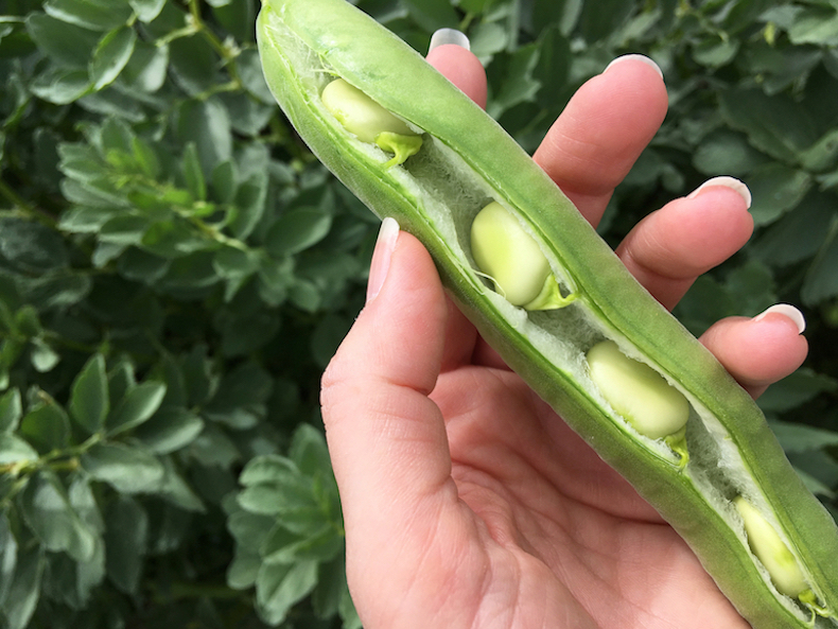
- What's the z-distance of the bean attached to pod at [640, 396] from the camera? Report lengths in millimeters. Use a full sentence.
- In camera coordinates, the bean attached to pod at [640, 396] has a depth of 150 millimeters.
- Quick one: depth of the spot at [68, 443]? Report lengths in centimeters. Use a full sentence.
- Relative to the camera, the spot at [68, 443] sits at a depth of 18.8 centimeters.
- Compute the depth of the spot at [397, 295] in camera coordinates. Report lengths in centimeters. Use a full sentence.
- From the viewpoint of this photo, the spot at [397, 295] is 14.6 centimeters away.
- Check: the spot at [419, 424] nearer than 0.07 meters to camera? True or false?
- False.
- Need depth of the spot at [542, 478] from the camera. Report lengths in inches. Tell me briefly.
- The depth of the spot at [542, 478] is 7.4 inches.
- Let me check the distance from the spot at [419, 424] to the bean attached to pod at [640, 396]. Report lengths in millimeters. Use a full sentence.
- The estimated distance from the bean attached to pod at [640, 396] to the spot at [419, 424] is 38 millimeters.
